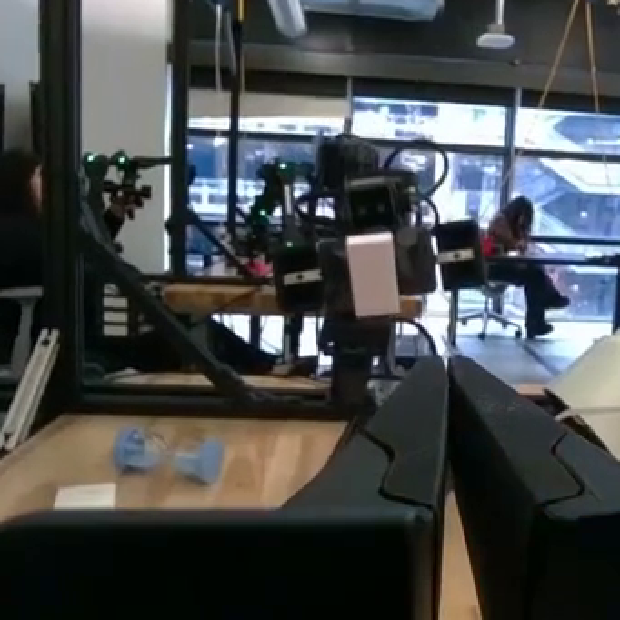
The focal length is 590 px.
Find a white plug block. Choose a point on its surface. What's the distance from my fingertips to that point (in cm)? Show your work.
Where the fingertips would meet: pixel (457, 386), depth ≈ 10.9 cm
White plug block: pixel (370, 246), depth ≈ 45.8 cm
Ahead = object depth − fingertip depth = 45.8 − 10.9 = 34.9 cm
Right of the fingertips ≈ -3.4 cm
Down from the fingertips ≈ -4.9 cm
Distance = √(ahead² + right² + down²) = √(34.9² + (-3.4)² + (-4.9)²) = 35.4 cm
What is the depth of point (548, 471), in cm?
6.4
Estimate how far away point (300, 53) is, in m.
4.395
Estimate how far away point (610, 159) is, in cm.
455.5
